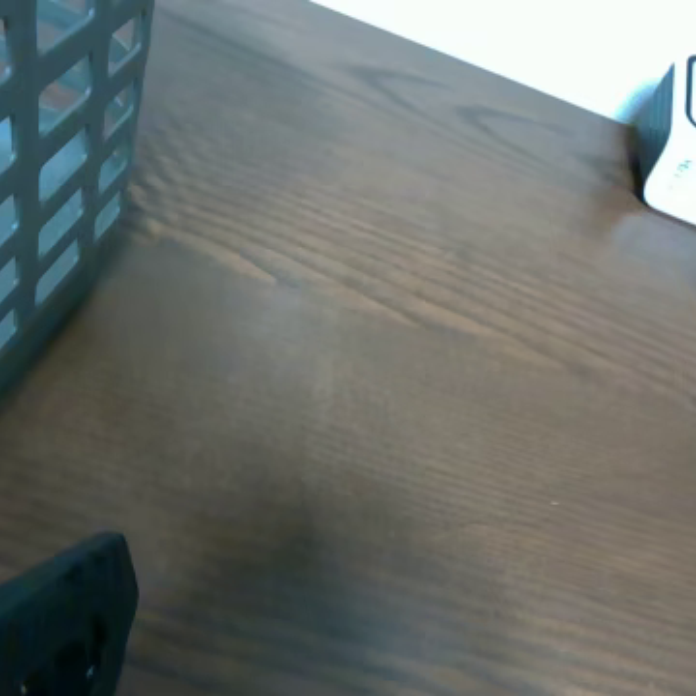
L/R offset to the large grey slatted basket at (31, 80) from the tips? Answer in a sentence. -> The lateral move that lines the hand up with the large grey slatted basket at (31, 80) is 9.1 cm to the left.
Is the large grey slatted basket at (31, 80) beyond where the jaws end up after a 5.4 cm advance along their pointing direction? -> Yep
